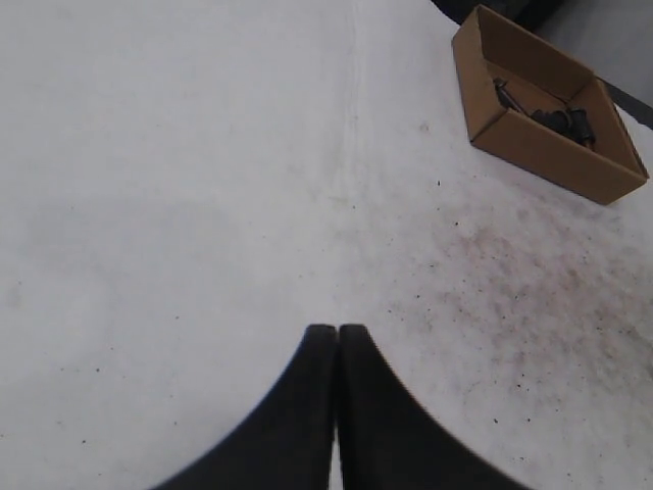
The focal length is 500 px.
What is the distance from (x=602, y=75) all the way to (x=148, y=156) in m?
1.228

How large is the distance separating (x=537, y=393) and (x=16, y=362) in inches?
9.74

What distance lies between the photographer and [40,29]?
9.94 inches

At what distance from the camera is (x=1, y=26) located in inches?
9.53

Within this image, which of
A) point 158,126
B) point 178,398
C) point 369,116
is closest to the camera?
point 178,398

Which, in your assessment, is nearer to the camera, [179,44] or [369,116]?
[179,44]

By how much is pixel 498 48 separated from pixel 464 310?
31.0 cm

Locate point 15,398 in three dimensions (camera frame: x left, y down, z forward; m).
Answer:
(0.100, 0.056, 0.163)

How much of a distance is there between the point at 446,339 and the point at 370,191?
0.096 metres

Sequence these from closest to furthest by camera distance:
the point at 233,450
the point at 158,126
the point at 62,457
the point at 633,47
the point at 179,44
the point at 233,450 → the point at 62,457 → the point at 158,126 → the point at 179,44 → the point at 633,47

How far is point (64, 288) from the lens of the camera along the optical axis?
18.9 cm

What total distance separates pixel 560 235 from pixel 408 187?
0.140 m

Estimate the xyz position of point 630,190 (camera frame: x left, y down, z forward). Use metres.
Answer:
(-0.252, -0.027, 0.423)

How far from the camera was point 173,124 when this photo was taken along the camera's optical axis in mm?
260

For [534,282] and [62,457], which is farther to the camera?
[534,282]

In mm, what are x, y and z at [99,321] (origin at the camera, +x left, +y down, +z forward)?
(85, 36, 188)

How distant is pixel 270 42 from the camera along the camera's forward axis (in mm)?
342

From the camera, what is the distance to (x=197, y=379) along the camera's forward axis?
0.194 metres

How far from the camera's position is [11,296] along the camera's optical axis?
0.179 metres

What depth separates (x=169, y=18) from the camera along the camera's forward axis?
305 millimetres

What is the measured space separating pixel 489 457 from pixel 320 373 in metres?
0.183

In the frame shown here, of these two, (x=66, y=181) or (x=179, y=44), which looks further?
(x=179, y=44)

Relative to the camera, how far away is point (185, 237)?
0.740 ft
